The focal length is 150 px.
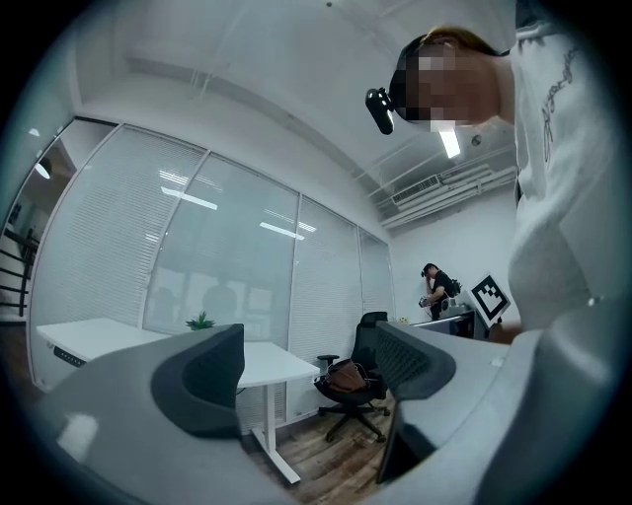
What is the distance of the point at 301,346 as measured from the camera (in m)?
1.180

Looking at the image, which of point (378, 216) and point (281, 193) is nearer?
point (281, 193)

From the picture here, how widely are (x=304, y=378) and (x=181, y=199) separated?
1789mm

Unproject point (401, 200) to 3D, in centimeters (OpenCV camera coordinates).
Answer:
(151.4, -91.7, 238.1)

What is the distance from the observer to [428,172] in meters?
2.266

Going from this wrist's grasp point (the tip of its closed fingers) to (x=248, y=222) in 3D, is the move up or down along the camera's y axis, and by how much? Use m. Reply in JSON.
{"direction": "up", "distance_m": 0.308}

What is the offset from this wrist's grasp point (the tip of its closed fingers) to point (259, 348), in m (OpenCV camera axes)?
(-0.374, 0.568, 0.713)

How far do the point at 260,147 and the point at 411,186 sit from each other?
7.838ft

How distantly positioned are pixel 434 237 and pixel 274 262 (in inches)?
113.66

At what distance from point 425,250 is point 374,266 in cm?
116.0

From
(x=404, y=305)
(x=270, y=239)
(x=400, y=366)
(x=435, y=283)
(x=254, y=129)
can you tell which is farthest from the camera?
(x=404, y=305)

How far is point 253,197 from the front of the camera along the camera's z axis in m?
1.296

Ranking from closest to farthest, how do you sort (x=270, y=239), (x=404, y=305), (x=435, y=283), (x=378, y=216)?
(x=270, y=239) < (x=435, y=283) < (x=404, y=305) < (x=378, y=216)

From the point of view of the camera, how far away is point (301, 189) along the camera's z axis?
5.662 ft

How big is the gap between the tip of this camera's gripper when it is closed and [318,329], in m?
1.421

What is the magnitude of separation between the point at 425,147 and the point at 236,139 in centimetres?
277.3

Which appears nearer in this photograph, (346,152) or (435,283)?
(435,283)

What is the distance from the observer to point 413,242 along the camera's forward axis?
2.697 m

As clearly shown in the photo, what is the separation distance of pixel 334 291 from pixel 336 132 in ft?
7.245

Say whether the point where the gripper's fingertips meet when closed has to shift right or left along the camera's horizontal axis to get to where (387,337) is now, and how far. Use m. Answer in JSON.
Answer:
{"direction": "right", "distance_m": 0.032}

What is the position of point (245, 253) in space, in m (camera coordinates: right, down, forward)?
(-0.567, 0.017, 1.124)

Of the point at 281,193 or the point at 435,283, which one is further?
the point at 435,283

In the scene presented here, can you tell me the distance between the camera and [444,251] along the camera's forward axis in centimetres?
219.9

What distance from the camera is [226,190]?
1138mm

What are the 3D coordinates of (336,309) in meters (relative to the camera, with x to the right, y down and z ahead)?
(0.215, 0.629, 1.563)

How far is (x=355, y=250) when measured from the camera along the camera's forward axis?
208.7 centimetres

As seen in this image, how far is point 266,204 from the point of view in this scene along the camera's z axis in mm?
1368
